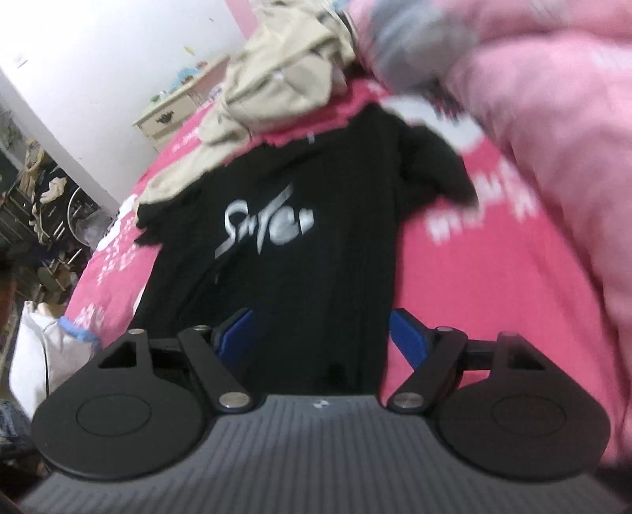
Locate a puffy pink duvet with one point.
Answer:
(533,158)

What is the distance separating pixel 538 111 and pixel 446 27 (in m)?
0.129

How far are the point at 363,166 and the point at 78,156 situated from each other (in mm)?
1749

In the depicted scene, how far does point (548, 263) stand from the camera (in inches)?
6.95

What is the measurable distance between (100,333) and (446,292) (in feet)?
1.787

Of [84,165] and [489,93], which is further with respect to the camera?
[84,165]

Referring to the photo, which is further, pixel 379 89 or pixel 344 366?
pixel 379 89

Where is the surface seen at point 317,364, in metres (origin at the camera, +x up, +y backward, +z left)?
(-0.087, -0.221, 0.003)

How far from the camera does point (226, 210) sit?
415mm

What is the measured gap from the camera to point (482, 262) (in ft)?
0.694

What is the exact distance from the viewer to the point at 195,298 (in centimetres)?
34.0

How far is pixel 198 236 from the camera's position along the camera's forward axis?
414 mm

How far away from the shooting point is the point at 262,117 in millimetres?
448

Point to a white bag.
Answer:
(43,348)

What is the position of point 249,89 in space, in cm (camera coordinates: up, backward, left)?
(27.9, -44.1, 12.4)

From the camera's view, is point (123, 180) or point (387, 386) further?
point (123, 180)

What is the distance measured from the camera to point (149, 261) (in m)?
0.457

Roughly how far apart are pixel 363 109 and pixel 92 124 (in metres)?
1.732

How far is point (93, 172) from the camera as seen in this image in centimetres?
130.5
